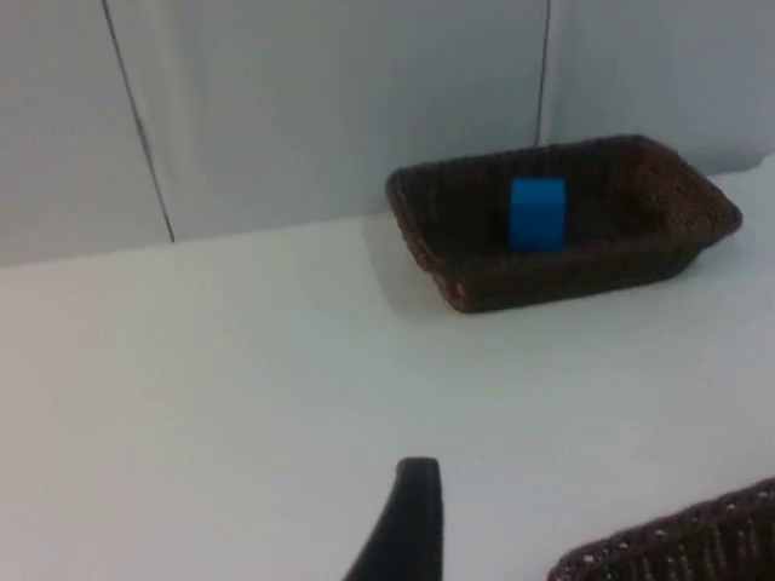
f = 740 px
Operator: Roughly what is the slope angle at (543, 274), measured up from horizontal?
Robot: 62 degrees
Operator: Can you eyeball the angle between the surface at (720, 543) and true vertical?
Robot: 16 degrees
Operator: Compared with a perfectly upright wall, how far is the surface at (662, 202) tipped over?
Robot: 25 degrees
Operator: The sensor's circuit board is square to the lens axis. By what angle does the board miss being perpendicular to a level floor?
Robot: 37 degrees
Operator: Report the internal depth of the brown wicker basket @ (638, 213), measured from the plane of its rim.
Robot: 2in
